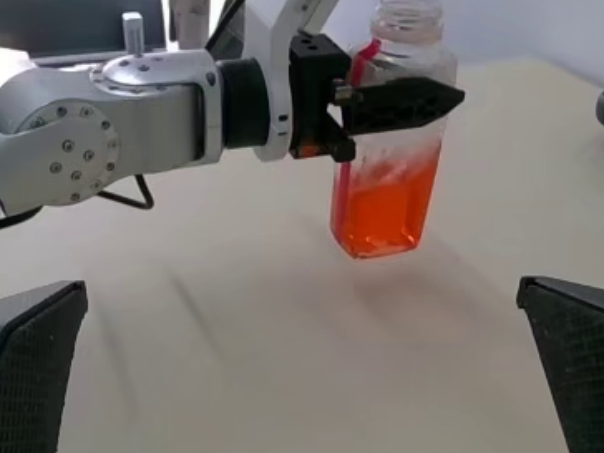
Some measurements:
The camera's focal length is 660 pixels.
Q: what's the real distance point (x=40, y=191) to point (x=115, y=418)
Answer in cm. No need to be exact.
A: 13
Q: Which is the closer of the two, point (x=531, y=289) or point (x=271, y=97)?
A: point (x=531, y=289)
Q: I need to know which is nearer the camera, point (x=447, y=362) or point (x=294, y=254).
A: point (x=447, y=362)
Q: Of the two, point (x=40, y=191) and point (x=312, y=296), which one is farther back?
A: point (x=312, y=296)
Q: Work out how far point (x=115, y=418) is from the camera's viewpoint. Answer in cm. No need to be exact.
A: 35
